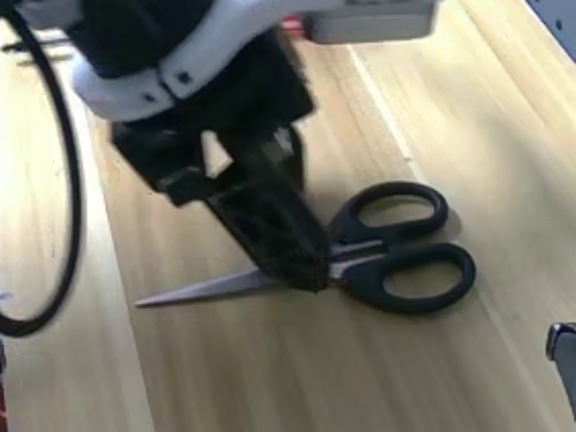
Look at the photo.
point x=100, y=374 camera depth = 12 inches.
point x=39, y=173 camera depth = 14 inches.
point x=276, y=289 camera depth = 13 inches.
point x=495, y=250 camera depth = 13 inches.
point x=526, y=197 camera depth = 14 inches.
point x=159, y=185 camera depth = 11 inches.
